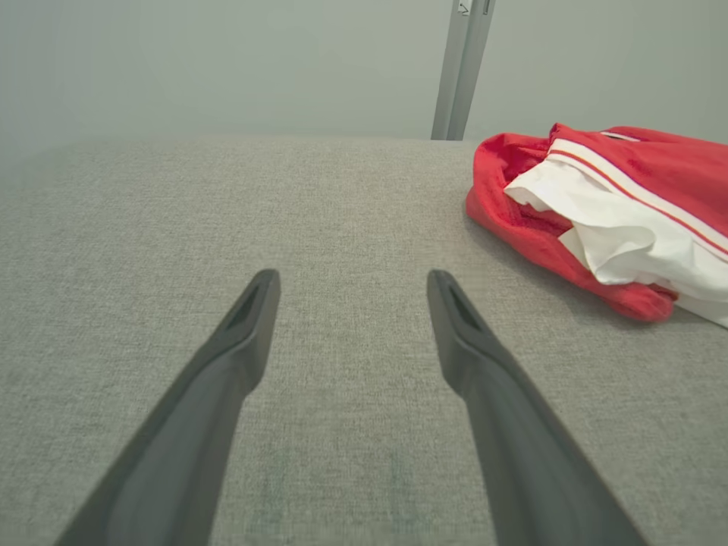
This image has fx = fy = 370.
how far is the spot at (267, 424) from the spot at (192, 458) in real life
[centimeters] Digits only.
10.9

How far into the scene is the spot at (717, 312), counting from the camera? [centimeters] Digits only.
21.5

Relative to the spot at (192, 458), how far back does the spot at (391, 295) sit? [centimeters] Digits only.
15.9

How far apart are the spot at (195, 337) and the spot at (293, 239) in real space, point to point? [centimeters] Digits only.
9.3

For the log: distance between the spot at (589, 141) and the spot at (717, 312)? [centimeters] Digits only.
12.7

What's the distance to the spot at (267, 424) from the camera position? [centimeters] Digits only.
16.2

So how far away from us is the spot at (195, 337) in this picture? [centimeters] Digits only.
18.9

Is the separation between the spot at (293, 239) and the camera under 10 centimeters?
No

